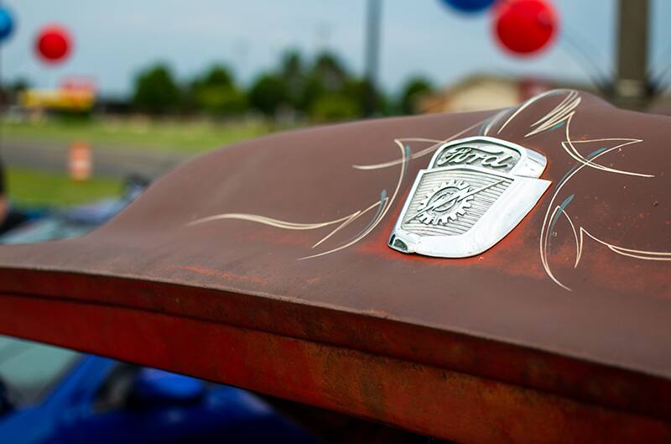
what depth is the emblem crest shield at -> Around 46.0 inches.
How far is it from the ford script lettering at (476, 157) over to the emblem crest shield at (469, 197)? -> Around 1.6 inches.
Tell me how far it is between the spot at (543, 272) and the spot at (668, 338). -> Around 5.3 inches.
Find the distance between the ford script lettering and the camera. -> Around 46.1 inches.
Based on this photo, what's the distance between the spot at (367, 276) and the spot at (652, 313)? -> Around 10.9 inches.
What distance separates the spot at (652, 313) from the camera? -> Around 45.5 inches.
